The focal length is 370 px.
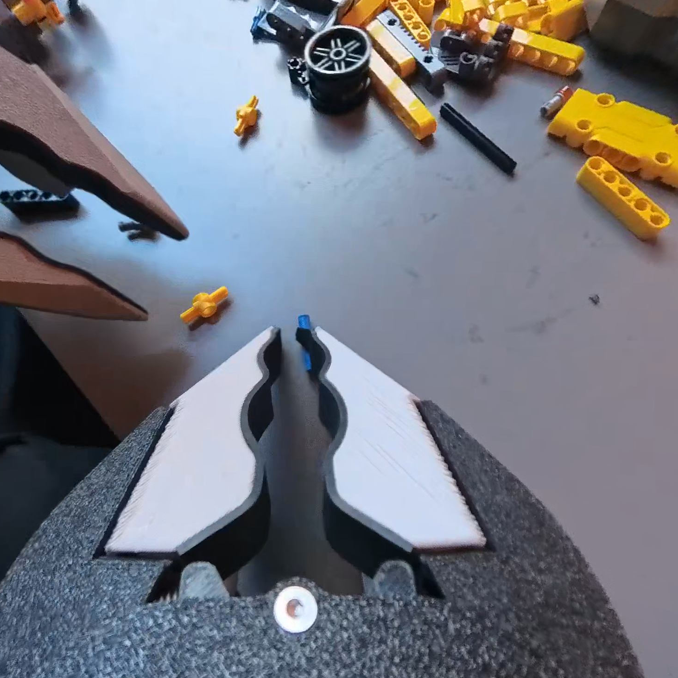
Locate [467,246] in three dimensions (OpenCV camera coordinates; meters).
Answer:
(0.052, -0.038, 0.169)

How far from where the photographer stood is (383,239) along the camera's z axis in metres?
0.17

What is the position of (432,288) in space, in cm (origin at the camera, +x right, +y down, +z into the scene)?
(3.7, -2.0, 16.2)

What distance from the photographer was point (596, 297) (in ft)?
0.52

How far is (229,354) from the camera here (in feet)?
0.50

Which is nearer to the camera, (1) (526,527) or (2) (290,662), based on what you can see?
(2) (290,662)

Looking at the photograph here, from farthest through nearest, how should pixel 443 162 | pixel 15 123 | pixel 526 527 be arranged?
pixel 443 162, pixel 15 123, pixel 526 527

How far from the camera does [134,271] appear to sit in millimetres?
169

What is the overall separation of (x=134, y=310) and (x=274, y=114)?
0.13 metres

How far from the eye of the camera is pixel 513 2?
20.7 centimetres

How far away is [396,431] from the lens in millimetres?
88

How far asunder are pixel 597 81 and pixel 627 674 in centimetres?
23.2

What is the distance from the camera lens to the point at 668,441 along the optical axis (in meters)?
0.14

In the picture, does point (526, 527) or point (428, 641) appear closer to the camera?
point (428, 641)

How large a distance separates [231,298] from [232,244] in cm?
2.8

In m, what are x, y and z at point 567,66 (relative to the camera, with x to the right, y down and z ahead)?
(0.103, -0.124, 0.197)

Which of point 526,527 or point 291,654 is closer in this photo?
point 291,654

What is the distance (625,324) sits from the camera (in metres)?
0.15

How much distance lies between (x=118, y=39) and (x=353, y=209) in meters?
0.19

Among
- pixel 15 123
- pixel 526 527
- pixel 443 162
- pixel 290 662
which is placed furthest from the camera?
pixel 443 162

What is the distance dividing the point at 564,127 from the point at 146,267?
0.20 m

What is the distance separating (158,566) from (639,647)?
147 millimetres

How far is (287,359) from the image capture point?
5.98 inches
